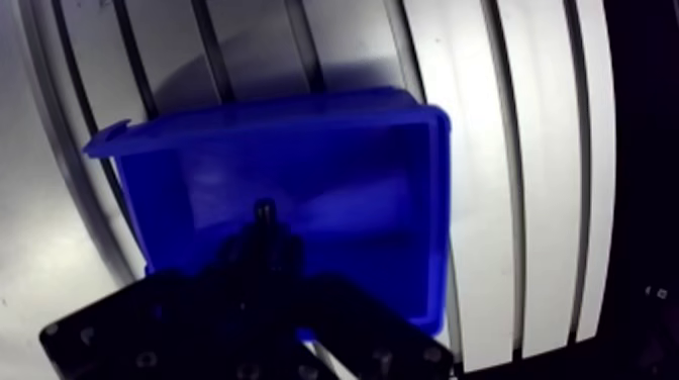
Behind the spot at pixel 264,205, at a greater camera distance, sits the spot at pixel 401,164, by 0.033 meters.
Of the spot at pixel 119,214 and the spot at pixel 418,296, the lower depth value goes to the spot at pixel 418,296.
Between the spot at pixel 176,139 and the spot at pixel 249,84, the one closer to the camera is the spot at pixel 176,139.
From where the picture was taken, the spot at pixel 491,306 is about 0.247 meters away.
Measured point to point, the spot at pixel 249,84 and the spot at pixel 176,139 are 0.072 meters apart.
